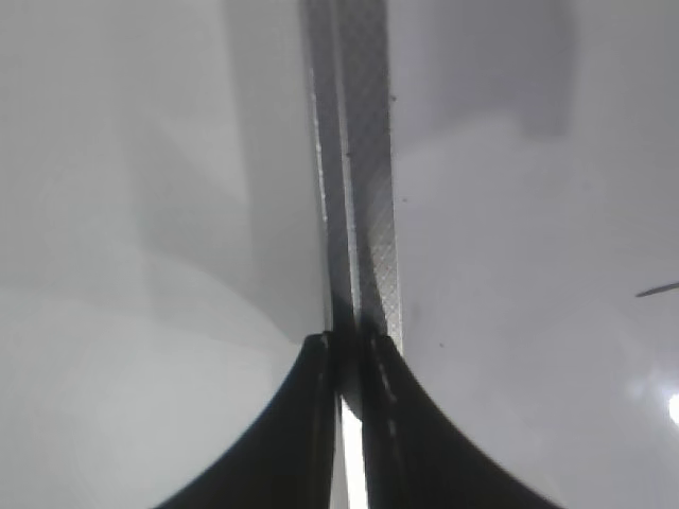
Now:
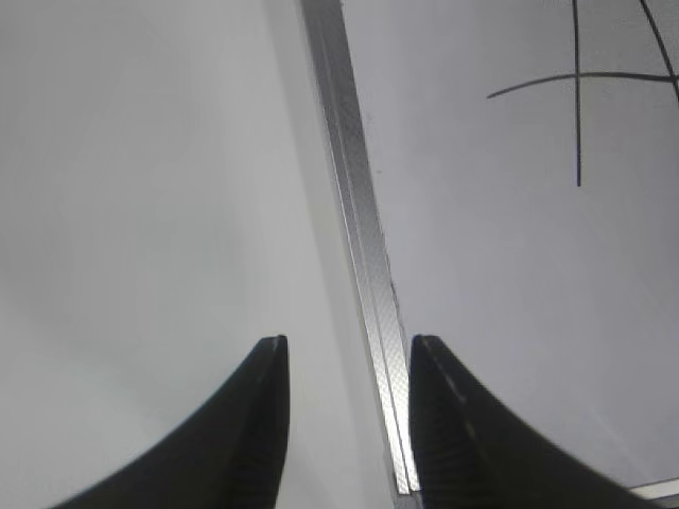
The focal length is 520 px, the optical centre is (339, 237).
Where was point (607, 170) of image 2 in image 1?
out of view
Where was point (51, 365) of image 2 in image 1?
out of view
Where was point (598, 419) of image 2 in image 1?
out of view
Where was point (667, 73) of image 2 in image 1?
out of view
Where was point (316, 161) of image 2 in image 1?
hidden
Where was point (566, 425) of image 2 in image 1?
out of view
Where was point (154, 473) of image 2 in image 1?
on the gripper
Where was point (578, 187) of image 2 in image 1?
out of view
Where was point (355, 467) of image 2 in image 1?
out of view
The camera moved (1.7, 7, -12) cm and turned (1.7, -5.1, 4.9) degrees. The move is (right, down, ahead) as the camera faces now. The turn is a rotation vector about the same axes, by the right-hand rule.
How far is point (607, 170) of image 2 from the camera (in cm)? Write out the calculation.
In image 1: out of view, so can't triangulate
Estimated depth ≈ 26.1 cm
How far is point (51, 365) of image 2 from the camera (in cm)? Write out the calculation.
In image 1: out of view, so can't triangulate
Estimated depth ≈ 27.8 cm
